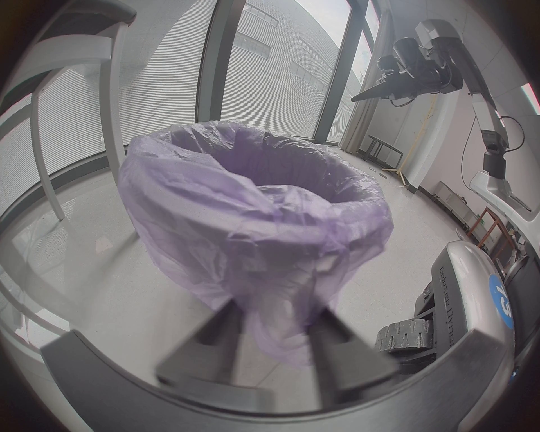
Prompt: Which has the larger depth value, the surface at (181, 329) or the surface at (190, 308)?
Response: surface at (190, 308)

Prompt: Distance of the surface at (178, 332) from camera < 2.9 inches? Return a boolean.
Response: False

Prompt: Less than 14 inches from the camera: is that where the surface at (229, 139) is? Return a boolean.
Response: True

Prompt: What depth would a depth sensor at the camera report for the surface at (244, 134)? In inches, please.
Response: 7.5

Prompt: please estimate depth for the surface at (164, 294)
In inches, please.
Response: 8.2

